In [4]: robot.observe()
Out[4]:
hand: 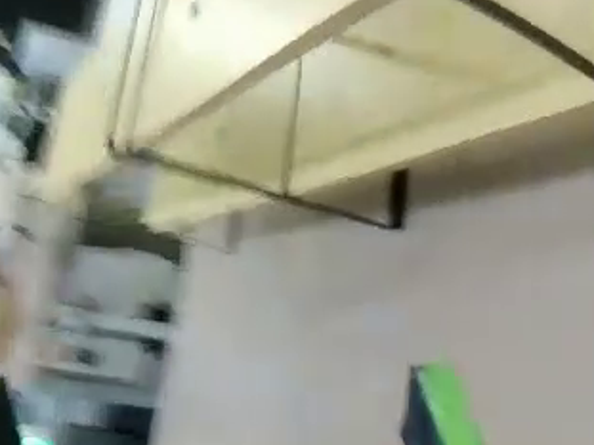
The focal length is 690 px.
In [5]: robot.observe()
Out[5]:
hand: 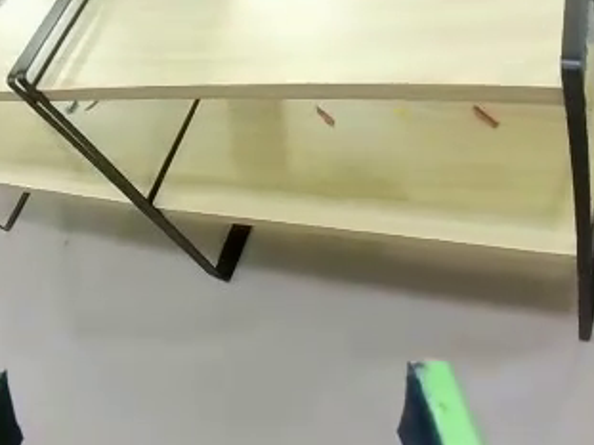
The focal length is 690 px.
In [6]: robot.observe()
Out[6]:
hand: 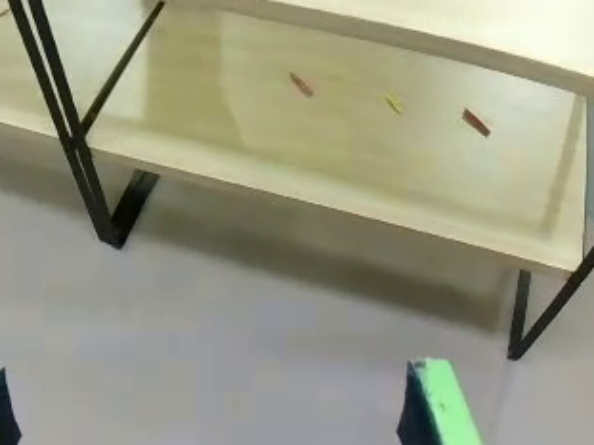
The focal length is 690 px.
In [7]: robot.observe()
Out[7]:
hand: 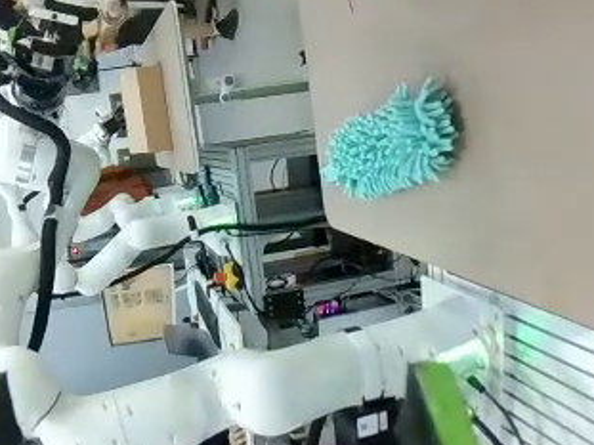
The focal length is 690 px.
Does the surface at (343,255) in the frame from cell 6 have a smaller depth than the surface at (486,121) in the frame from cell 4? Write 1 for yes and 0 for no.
0
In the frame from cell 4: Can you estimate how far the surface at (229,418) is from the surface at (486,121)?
687mm
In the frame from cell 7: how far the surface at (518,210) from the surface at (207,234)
1864mm
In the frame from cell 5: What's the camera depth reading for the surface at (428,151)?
554mm
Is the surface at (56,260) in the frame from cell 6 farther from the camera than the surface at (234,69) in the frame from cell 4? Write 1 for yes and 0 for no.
1
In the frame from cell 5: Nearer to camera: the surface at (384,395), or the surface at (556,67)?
the surface at (556,67)
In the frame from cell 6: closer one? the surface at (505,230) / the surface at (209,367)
the surface at (505,230)
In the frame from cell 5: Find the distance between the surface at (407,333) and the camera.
656mm
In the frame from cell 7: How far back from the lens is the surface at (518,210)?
639mm
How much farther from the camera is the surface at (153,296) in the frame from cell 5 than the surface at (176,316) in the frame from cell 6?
179mm
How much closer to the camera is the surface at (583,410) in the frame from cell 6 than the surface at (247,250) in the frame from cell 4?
511mm
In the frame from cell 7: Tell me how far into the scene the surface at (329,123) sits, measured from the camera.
1071mm
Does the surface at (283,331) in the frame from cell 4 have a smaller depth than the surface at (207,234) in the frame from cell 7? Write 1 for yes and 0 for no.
1
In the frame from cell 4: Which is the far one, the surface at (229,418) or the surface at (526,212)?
the surface at (229,418)
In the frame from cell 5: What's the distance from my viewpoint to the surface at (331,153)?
594mm
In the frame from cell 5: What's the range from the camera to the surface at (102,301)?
829mm
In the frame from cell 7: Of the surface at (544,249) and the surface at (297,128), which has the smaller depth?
the surface at (544,249)
